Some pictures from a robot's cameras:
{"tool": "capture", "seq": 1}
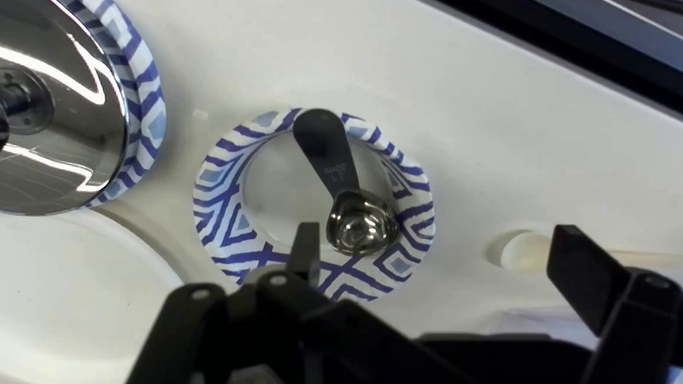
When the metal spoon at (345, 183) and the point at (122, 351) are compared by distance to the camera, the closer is the metal spoon at (345, 183).
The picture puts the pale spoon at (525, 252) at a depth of 31.2cm.
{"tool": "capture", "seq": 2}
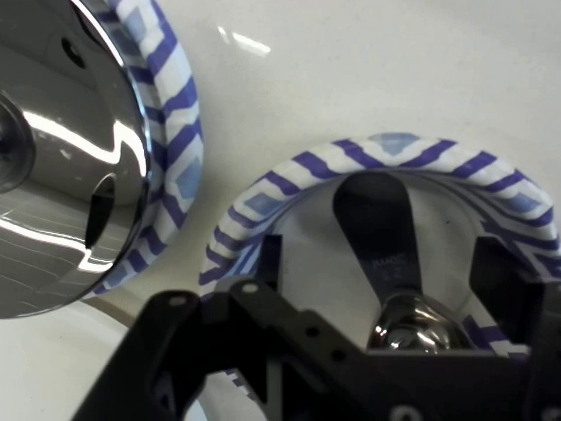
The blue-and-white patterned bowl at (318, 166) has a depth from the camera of 14.3cm.
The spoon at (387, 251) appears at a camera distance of 19.4cm.
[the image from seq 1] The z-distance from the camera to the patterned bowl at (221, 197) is 27.3cm.
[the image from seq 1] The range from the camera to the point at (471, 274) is 33.0cm.
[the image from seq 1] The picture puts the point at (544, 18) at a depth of 27.1cm.
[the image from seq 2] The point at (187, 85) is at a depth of 14.0cm.
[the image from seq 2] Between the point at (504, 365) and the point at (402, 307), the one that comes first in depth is the point at (504, 365).
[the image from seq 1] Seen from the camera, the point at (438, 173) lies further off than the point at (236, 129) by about 4.8cm.
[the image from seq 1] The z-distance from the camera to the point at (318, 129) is 22.9cm.
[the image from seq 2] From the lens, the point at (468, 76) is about 16.0cm away.
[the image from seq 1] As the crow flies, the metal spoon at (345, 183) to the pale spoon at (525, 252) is 15.2cm.
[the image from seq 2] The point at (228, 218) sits 15.7cm from the camera.
